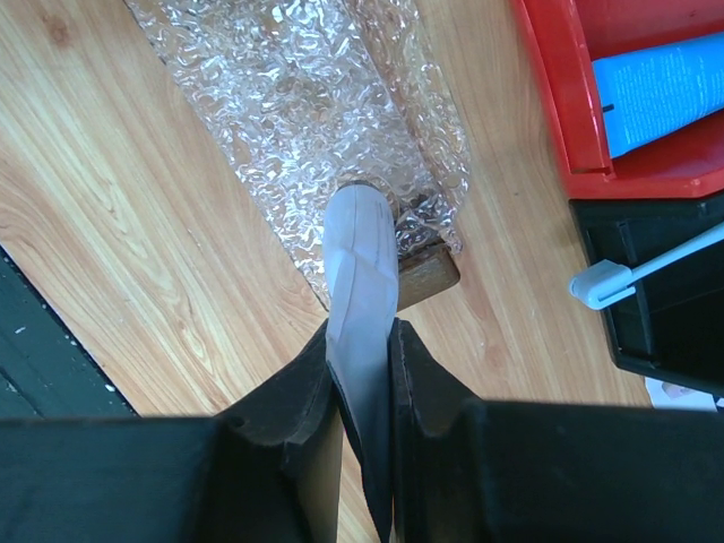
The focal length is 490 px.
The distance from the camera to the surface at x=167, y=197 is 12 inches.
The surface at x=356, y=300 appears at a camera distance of 5 inches.
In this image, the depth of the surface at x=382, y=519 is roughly 4 inches.
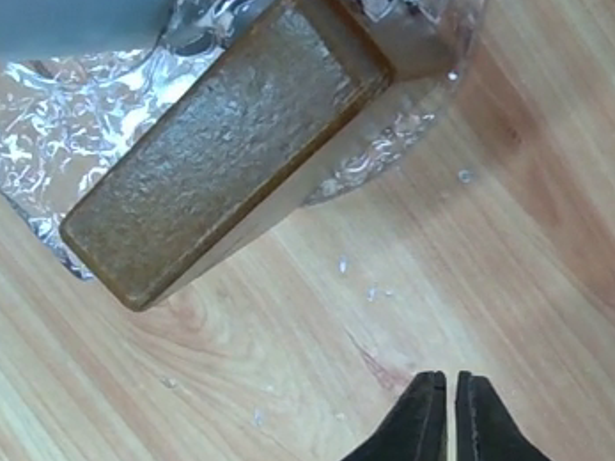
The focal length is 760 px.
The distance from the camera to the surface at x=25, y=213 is 6 inches.
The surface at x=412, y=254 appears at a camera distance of 8 inches.
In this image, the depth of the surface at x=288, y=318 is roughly 8 inches.
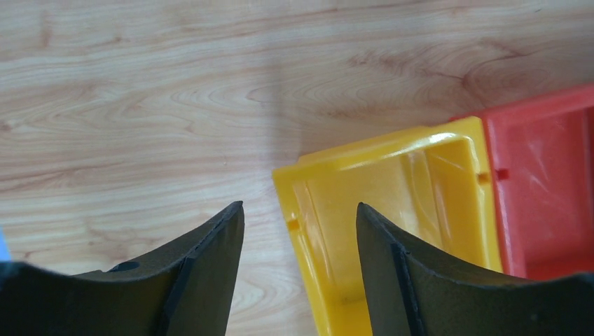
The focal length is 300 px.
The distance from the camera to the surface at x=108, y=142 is 10 inches.
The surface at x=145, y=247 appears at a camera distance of 11 inches.
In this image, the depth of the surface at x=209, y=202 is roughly 10 inches.
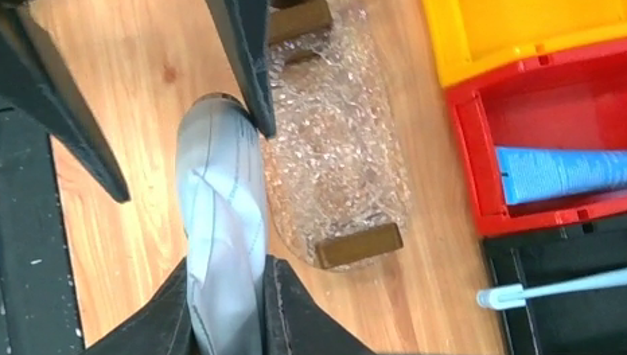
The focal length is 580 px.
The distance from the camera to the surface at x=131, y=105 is 19 inches.
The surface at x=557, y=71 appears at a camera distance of 18 inches.
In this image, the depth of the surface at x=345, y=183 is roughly 19 inches.
